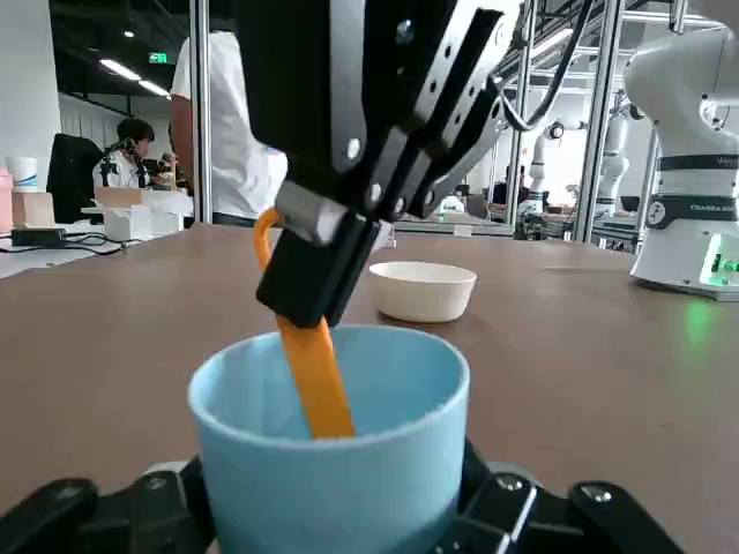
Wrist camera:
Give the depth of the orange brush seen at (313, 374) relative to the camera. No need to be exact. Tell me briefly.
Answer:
The camera is separated from the orange brush seen at (313, 374) by 0.14 metres.
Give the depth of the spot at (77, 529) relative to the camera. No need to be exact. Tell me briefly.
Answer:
The camera is separated from the spot at (77, 529) by 0.09 metres.
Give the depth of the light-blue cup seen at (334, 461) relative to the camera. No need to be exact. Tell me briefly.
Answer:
The camera is separated from the light-blue cup seen at (334, 461) by 0.09 metres.
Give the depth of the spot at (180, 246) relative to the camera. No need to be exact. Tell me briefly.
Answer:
The camera is separated from the spot at (180, 246) by 0.92 metres.
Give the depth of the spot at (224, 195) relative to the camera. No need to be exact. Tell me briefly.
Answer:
The camera is separated from the spot at (224, 195) by 1.48 metres.
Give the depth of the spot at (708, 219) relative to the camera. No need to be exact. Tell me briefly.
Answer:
The camera is separated from the spot at (708, 219) by 0.67 metres.
